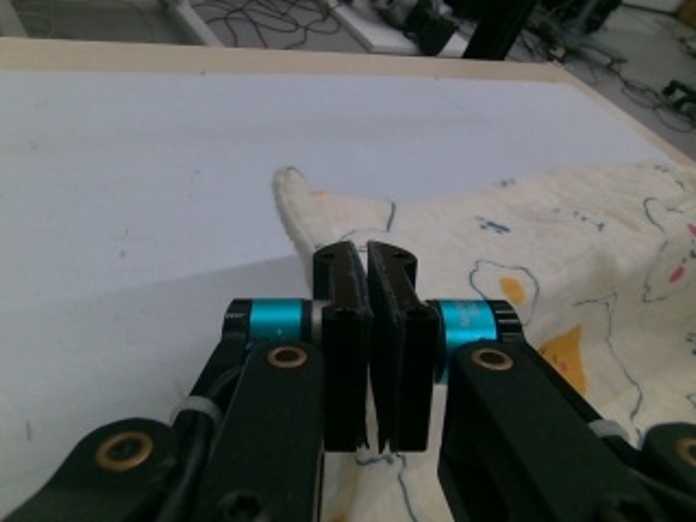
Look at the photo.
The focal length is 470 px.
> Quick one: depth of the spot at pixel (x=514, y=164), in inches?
About 13.4 in from the camera.
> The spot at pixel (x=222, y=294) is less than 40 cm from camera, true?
Yes.
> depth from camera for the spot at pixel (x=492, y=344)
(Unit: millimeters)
It's about 76 mm away.
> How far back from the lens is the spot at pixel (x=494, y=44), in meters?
The spot at pixel (x=494, y=44) sits about 1.261 m away.
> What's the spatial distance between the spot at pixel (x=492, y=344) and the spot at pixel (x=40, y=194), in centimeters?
Close to 18.8 cm.
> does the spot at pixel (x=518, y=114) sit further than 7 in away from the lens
Yes.
